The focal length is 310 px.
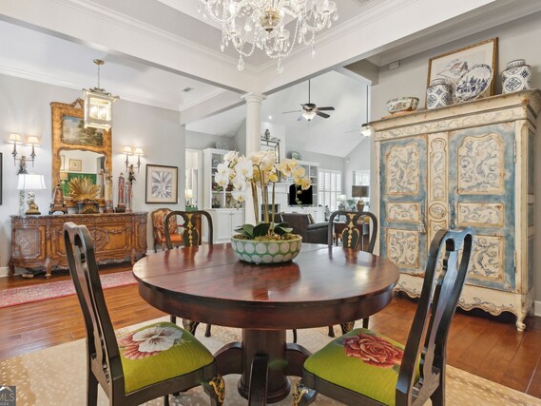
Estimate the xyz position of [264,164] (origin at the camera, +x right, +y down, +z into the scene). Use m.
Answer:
(-0.03, -0.20, 1.58)

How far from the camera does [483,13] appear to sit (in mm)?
3120

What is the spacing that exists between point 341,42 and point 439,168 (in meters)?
1.63

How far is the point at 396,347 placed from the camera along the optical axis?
126cm

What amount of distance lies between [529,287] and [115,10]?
4538mm

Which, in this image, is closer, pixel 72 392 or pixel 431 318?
pixel 431 318

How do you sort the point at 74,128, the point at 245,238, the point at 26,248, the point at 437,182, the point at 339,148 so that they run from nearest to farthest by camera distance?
the point at 245,238, the point at 437,182, the point at 26,248, the point at 74,128, the point at 339,148

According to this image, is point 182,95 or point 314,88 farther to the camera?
point 314,88

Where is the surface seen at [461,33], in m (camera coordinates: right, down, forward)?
(2.06, -1.83, 3.38)

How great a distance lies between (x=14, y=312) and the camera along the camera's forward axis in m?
2.82

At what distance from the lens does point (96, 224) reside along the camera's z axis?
4.50 meters

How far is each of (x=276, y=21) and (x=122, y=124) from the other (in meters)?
4.21

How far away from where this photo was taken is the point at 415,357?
92 centimetres

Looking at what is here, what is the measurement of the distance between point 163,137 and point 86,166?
1495 millimetres

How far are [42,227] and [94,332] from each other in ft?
12.6

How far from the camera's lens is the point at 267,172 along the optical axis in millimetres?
1609

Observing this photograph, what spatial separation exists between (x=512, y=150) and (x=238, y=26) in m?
2.80

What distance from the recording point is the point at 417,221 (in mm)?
3217

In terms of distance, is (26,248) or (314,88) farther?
(314,88)

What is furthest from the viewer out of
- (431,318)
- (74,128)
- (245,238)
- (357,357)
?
(74,128)

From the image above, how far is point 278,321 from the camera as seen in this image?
999mm

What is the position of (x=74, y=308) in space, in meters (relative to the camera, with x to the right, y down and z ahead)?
(-1.95, 1.05, 2.97)

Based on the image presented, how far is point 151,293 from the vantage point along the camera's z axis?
3.85ft
